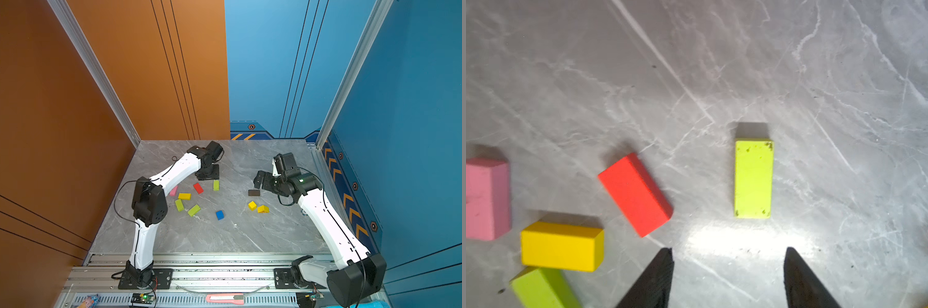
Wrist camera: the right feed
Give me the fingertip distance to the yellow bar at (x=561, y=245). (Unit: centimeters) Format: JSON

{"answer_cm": 16.3}

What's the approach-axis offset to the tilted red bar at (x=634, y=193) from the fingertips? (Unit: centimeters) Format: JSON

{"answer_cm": 7.2}

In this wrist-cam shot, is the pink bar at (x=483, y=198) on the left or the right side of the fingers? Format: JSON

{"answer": "left"}

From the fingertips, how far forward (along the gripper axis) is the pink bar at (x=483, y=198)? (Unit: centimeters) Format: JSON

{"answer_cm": 7.1}

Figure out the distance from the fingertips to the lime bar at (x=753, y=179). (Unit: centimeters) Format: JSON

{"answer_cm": 7.7}

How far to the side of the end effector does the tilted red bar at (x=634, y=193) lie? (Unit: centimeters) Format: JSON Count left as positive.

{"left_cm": 7.3}

